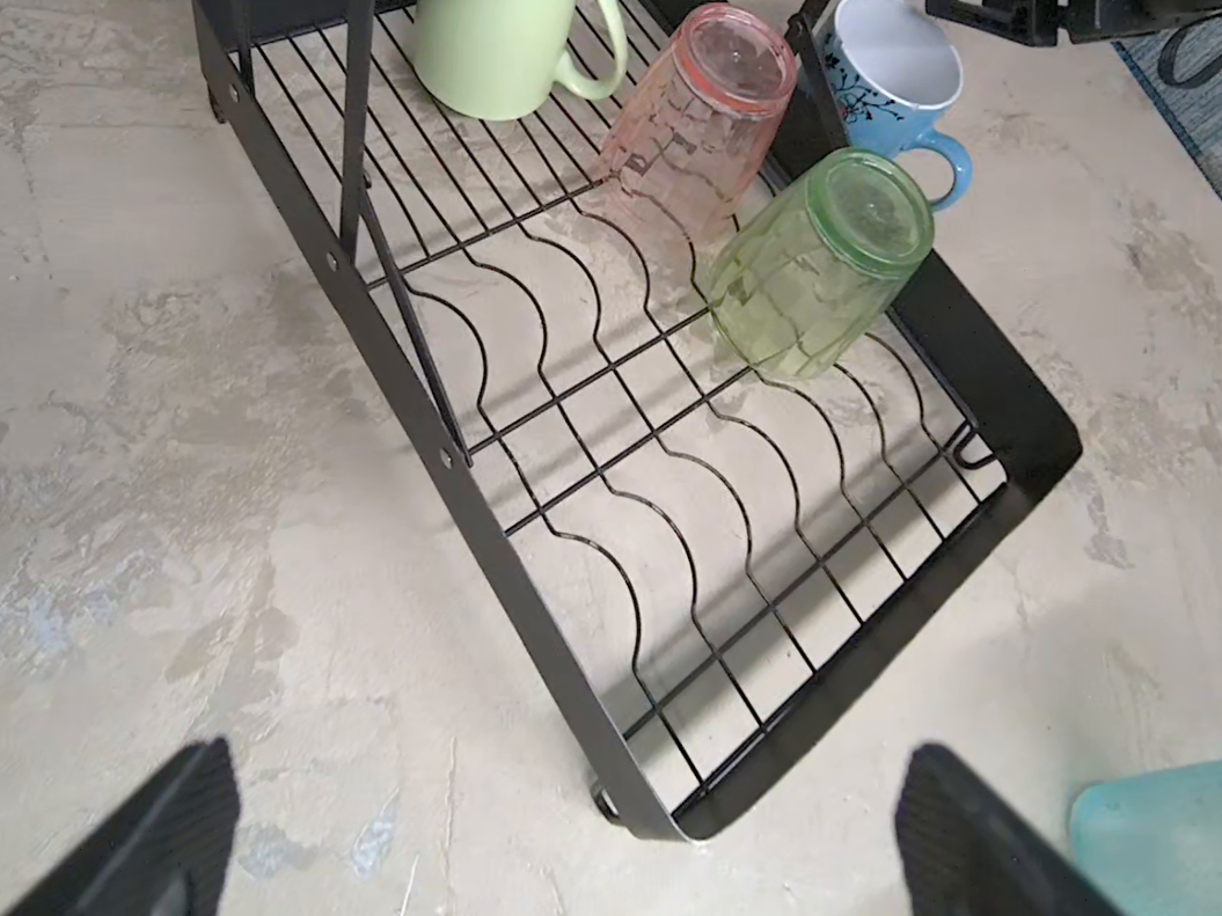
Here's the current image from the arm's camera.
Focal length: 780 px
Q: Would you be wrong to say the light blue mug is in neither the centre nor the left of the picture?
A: no
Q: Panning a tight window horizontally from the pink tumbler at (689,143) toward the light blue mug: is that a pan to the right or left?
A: right
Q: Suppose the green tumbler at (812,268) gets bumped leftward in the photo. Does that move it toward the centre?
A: yes
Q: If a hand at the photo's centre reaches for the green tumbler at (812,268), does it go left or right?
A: right
